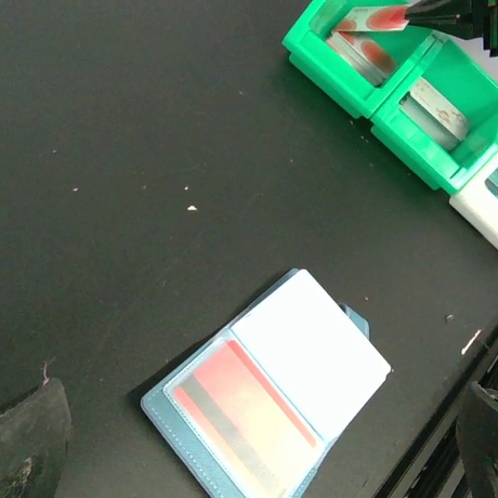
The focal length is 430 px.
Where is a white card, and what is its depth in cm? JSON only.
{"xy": [310, 346], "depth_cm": 28.4}
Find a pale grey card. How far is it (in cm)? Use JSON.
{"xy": [443, 108], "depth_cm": 52.5}
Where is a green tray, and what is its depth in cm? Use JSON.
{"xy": [402, 135], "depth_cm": 43.4}
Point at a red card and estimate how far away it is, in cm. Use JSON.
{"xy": [239, 417], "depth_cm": 24.5}
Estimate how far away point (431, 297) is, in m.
0.391
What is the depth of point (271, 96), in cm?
42.1
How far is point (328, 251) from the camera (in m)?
0.356
